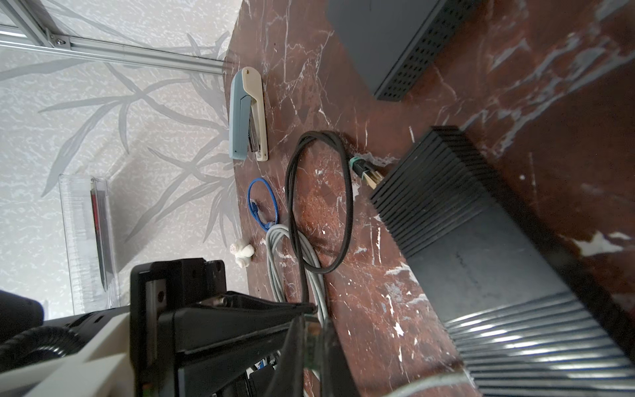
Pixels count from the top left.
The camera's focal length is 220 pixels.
Since the perforated black box seen at (393, 36) won't move, the blue-grey stapler must go to the right in the image to meet it.
Judged by distance to the camera, the perforated black box seen at (393, 36) versus the blue-grey stapler is closer.
